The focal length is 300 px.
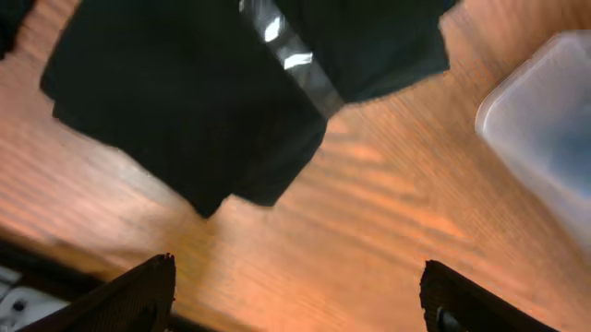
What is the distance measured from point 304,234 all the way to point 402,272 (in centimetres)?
9.6

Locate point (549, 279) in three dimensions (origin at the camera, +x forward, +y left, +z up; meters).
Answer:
(0.276, -0.236, -0.105)

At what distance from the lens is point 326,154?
7.72 inches

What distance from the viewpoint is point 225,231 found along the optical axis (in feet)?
0.703

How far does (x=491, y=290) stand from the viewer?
0.900 ft

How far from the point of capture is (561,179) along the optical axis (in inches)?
8.74

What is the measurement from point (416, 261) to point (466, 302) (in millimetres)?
193

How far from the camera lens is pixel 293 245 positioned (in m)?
0.227

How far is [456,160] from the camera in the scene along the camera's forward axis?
0.683 ft

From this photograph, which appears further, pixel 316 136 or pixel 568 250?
pixel 568 250

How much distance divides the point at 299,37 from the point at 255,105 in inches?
1.78

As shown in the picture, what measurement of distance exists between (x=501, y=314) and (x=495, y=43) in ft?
0.564

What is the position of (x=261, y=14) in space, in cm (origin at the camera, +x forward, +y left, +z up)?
(15.5, 1.8, 7.9)

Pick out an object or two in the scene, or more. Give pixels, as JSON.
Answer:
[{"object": "shiny clear band", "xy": [287, 46]}]

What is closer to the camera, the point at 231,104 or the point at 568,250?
the point at 231,104

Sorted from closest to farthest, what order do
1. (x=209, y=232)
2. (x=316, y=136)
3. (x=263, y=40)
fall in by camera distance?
(x=263, y=40), (x=316, y=136), (x=209, y=232)

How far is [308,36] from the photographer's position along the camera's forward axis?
16.2 centimetres

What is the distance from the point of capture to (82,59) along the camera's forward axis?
156 millimetres
